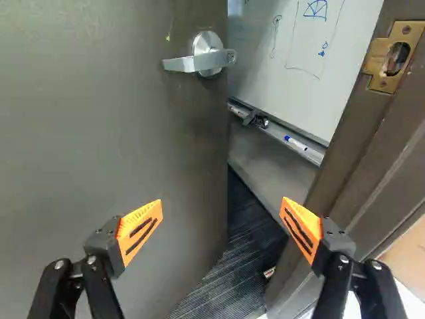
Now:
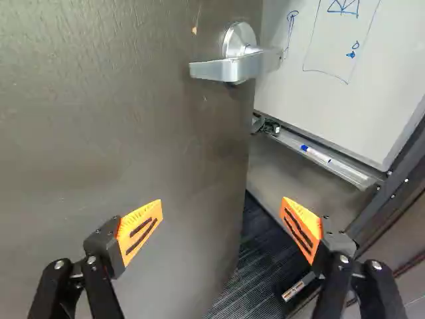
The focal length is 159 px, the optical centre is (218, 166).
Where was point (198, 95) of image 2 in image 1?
[173, 83]
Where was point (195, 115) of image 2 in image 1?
[172, 97]
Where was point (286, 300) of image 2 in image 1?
[267, 277]
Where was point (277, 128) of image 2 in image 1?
[266, 121]
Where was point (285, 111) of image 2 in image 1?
[272, 105]
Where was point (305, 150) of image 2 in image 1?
[287, 140]
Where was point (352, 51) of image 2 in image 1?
[322, 50]
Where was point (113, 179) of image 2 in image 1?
[111, 134]
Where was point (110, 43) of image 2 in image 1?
[111, 48]
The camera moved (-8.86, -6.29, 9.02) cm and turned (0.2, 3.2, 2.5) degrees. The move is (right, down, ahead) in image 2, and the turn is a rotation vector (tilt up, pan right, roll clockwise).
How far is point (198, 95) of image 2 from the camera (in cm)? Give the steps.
Same point in image 1: (173, 83)
Lens distortion: small
Corrected for the turn = (173, 83) rotated by (-0.2, -3.2, -2.5) degrees = (160, 84)
Shift in x = 160 - 198 = -38 px
Pixels from centre = 160 - 218 = -58 px
Depth = (focal length · move right - pixels from centre · move ahead) / shift = (159 · (-8.86) - (-58) · 9.02) / (-38) = (-1408.74 - (-523.16)) / (-38) = -885.58 / (-38) = 23.3 cm
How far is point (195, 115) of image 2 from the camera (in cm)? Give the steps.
Same point in image 1: (172, 97)
Lens distortion: small
Corrected for the turn = (172, 97) rotated by (-0.2, -3.2, -2.5) degrees = (159, 99)
Shift in x = 159 - 195 = -36 px
Pixels from centre = 159 - 218 = -59 px
Depth = (focal length · move right - pixels from centre · move ahead) / shift = (159 · (-8.86) - (-59) · 9.02) / (-36) = (-1408.74 - (-532.18)) / (-36) = -876.56 / (-36) = 24.3 cm
